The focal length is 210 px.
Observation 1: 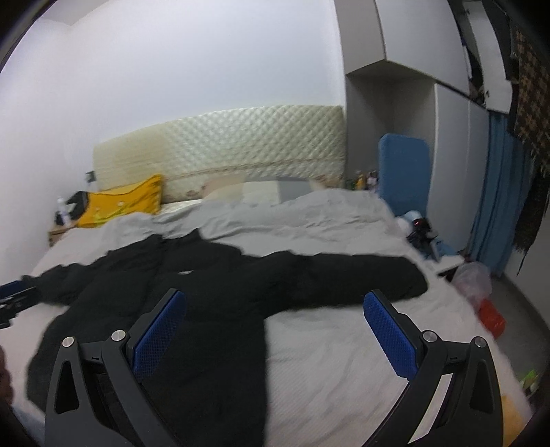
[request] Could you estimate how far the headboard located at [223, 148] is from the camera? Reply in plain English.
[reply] About 1.172 m.
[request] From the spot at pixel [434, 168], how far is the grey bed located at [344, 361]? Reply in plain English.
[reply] The distance is about 1.142 m.
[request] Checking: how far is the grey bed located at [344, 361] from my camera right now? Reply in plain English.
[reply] It's about 0.308 m away.
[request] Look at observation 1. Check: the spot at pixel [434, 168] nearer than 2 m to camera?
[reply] Yes
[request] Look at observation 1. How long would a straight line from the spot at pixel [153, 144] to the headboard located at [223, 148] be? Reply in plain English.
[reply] My estimate is 0.473 m.
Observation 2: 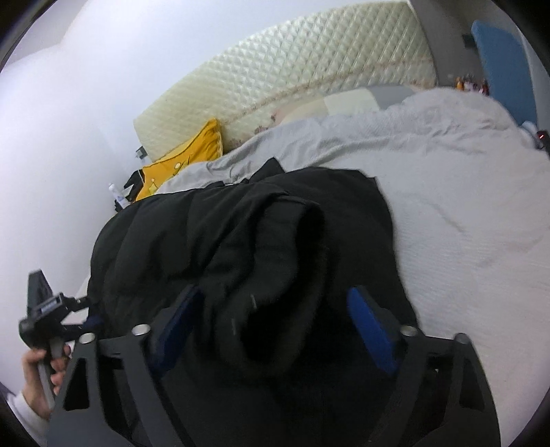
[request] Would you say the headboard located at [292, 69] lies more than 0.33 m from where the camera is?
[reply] Yes
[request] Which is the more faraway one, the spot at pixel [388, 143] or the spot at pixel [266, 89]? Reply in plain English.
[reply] The spot at pixel [266, 89] lies farther out.
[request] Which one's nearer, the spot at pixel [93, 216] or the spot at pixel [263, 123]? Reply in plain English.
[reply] It looks like the spot at pixel [263, 123] is nearer.
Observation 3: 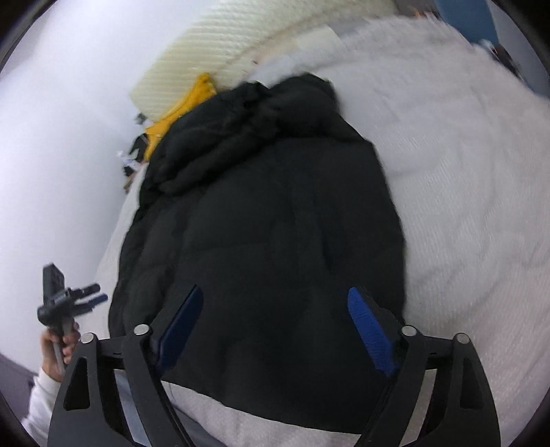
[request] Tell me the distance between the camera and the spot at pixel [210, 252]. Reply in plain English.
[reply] Roughly 0.238 m from the viewpoint.
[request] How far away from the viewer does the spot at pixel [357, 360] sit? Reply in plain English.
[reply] Maybe 0.127 m.
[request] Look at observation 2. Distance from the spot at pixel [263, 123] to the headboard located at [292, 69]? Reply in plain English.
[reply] Estimated: 0.319 m.
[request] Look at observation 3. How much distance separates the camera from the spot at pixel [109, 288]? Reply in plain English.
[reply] Around 0.581 m.
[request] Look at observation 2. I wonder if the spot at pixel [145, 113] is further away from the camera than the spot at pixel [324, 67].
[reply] Yes
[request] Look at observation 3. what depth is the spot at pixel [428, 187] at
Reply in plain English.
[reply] 0.180 m, roughly.
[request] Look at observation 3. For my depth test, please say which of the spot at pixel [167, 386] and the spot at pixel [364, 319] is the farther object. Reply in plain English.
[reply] The spot at pixel [167, 386] is further.
